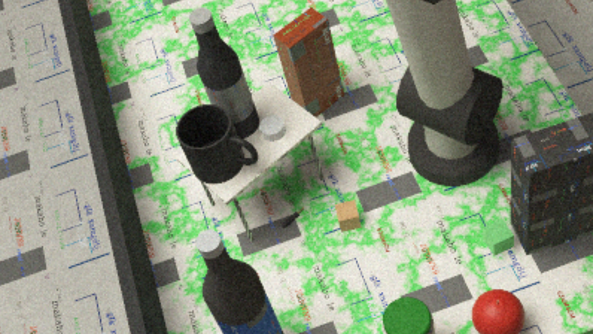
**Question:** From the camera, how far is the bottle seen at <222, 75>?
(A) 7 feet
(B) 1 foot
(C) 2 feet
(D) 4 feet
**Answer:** D

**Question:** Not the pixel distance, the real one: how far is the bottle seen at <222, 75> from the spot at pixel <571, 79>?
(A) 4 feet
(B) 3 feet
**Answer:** A

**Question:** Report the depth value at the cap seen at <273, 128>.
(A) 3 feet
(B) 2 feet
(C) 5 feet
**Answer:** C

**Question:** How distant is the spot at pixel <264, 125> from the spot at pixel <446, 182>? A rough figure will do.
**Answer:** 1 foot

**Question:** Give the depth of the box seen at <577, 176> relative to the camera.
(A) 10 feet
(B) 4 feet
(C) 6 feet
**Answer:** B

